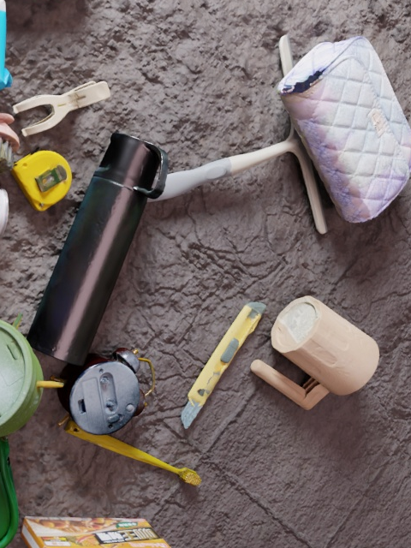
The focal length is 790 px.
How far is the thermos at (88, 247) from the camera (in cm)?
82.2
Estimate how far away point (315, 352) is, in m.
0.919
